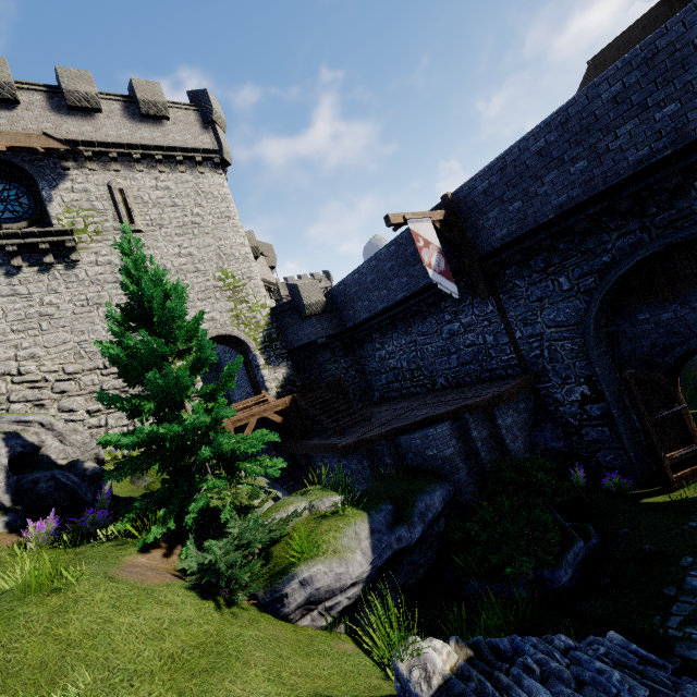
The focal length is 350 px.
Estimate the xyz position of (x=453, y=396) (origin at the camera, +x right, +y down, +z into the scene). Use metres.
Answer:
(3.89, 1.79, 12.90)

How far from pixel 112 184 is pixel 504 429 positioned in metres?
20.0

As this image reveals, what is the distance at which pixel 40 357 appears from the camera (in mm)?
13781

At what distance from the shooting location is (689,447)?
32.3 feet

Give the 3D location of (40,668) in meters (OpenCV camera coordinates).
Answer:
(-3.57, 3.71, 4.05)

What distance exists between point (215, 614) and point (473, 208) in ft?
42.3

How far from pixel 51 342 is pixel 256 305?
346 inches

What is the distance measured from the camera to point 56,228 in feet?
47.8

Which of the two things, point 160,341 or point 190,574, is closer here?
point 190,574

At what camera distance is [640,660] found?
5.12m

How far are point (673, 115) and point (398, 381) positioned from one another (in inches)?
527

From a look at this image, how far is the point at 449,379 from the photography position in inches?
610

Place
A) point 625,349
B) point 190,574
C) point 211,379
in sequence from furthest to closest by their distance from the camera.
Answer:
point 211,379, point 625,349, point 190,574

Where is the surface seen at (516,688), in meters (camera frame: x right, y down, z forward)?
(1.83, 3.70, 3.79)

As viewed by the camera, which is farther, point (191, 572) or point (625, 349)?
point (625, 349)

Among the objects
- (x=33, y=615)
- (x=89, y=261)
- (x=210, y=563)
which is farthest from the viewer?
(x=89, y=261)

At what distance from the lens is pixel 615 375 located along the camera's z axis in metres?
11.0

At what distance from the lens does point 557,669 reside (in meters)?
4.35

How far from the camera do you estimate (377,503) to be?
818 centimetres

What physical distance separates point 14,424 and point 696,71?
1868 cm

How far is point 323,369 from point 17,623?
1569cm

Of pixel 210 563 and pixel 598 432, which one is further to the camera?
pixel 598 432

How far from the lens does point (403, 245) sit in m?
14.9
